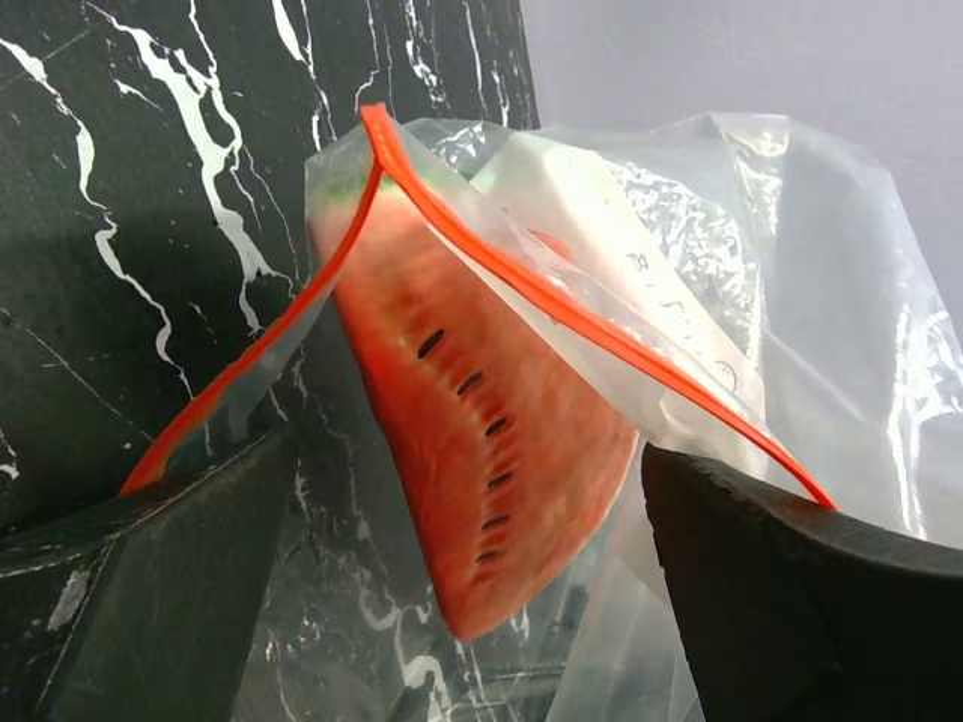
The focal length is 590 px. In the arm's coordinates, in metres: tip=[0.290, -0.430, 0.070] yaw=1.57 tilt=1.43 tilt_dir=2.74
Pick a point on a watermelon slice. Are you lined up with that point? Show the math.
Watermelon slice: at (513, 455)
Where the gripper would land if lowered vertically: (463, 439)
Gap right in the picture ≈ -0.013 m (measured in the arm's xy plane; from this camera angle, the point appears right of the landing spot)
Gap up in the picture ≈ -0.006 m
Picture right, in the arm's axes = (cos(yaw), sin(yaw)) = (cos(1.57), sin(1.57)) = (0.001, 1.000)
Picture up, in the arm's axes = (-sin(yaw), cos(yaw)) = (-1.000, 0.001)
Move = gap right × picture right + gap up × picture up = -0.013 × (0.001, 1.000) + (-0.006) × (-1.000, 0.001) = (0.006, -0.013) m
Target = tip + move = (0.290, -0.430) + (0.006, -0.013) = (0.296, -0.443) m
Length of the move = √(0.006² + (-0.013)²) = 0.014 m
Lined up (within 0.02 m)? 0.014 < 0.02, so yes
